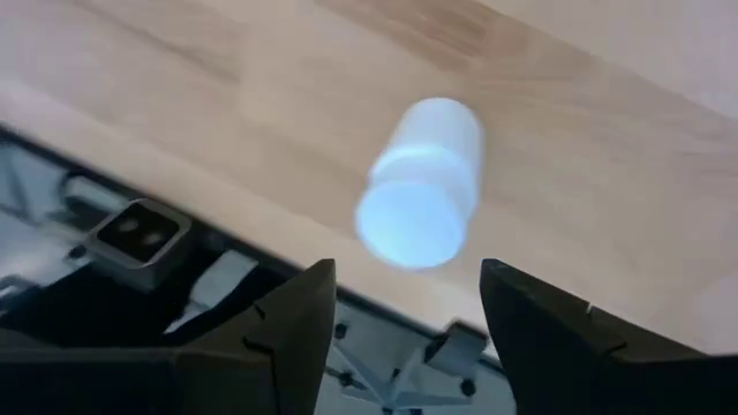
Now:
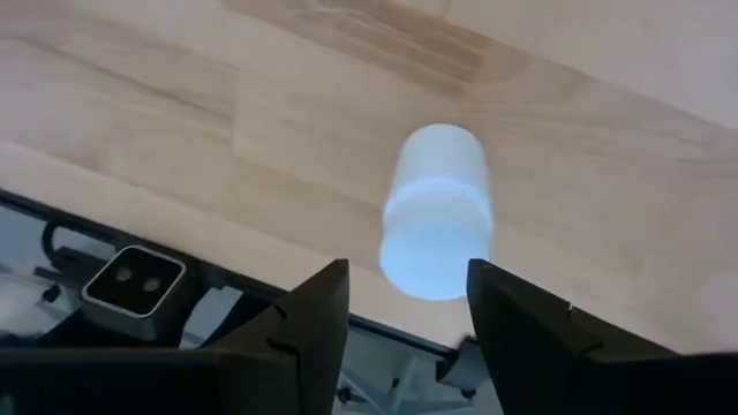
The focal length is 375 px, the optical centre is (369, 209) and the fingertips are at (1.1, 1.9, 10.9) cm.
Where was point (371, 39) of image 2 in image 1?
[377, 6]
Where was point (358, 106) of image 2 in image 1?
[359, 74]
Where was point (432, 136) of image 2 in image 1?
[429, 108]
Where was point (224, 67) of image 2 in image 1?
[232, 25]
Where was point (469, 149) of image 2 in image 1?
[466, 124]
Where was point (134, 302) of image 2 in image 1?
[137, 249]
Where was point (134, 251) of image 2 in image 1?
[140, 206]
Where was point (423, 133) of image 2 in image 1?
[421, 105]
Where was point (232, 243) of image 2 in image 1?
[231, 205]
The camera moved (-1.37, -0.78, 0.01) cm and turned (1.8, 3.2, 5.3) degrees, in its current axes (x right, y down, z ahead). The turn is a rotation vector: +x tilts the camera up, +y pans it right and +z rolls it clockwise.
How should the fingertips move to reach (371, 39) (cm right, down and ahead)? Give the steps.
Match in image 1: (377, 6)
Lens distortion: small
Without the rotation = (377, 6) rotated by (-1.8, -3.2, -5.3) degrees = (338, 22)
Parallax in x = 338 - 371 = -33 px
Pixels from centre = 338 - 369 = -31 px
Depth = (focal length * move right - pixels from centre * move ahead) / parallax = (375 * (-1.37) - (-31) * 0.01) / (-33) = (-513.75 - (-0.31)) / (-33) = -513.44 / (-33) = 15.6 cm
Right of the camera = (x - centre x) * depth / focal length = (371 - 369) * 15.6 / 375 = 0.1 cm
Down from the camera = (y - centre y) * depth / focal length = (39 - 209) * 15.6 / 375 = -7.1 cm
Offset = (right, down, depth) - fingertips = (0.1, -7.1, 15.6) - (1.1, 1.9, 10.9) = (-1.0, -9.0, 4.7) cm
Between the fingers? no
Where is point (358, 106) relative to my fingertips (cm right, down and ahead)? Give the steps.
Match in image 1: (359, 74)
Lens distortion: small
Without the rotation = (359, 74) rotated by (-1.8, -3.2, -5.3) degrees = (326, 89)
Parallax in x = 326 - 358 = -32 px
Pixels from centre = 326 - 369 = -43 px
Depth = (focal length * move right - pixels from centre * move ahead) / parallax = (375 * (-1.37) - (-43) * 0.01) / (-32) = (-513.75 - (-0.43)) / (-32) = -513.32 / (-32) = 16.0 cm
Right of the camera = (x - centre x) * depth / focal length = (358 - 369) * 16.0 / 375 = -0.5 cm
Down from the camera = (y - centre y) * depth / focal length = (106 - 209) * 16.0 / 375 = -4.4 cm
Offset = (right, down, depth) - fingertips = (-0.5, -4.4, 16.0) - (1.1, 1.9, 10.9) = (-1.6, -6.3, 5.1) cm
Between the fingers? no
